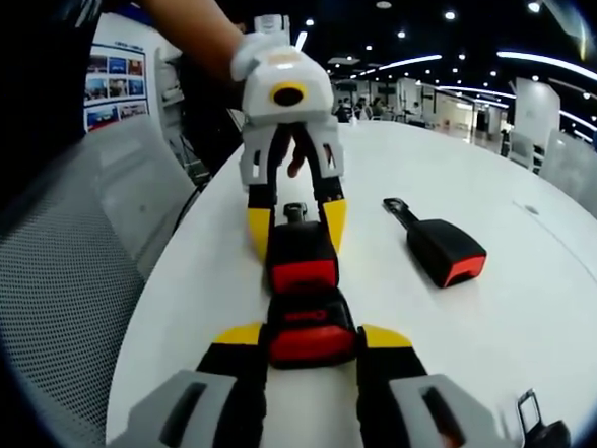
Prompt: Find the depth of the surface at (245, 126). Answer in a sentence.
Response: That's 7.4 in.

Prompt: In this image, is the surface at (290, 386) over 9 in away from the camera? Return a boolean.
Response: False

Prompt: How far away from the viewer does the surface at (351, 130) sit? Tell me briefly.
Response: 37.1 in.

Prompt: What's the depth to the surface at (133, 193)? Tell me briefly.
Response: Close to 9.4 in.

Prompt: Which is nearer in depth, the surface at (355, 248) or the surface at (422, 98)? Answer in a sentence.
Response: The surface at (355, 248) is nearer the lens.

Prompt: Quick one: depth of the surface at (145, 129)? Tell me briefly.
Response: About 10.7 in from the camera.

